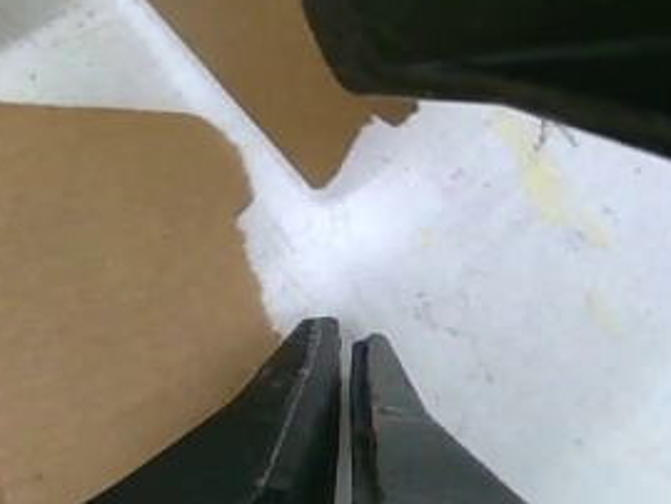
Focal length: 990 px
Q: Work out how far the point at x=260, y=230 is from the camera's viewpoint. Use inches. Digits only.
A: 6.1
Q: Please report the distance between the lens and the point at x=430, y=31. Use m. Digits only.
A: 0.082
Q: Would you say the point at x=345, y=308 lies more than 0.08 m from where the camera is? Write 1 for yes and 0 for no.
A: 1
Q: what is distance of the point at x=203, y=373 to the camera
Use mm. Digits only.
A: 149
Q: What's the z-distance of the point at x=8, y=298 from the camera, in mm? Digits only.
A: 143
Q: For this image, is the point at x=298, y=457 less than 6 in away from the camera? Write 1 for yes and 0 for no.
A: 1
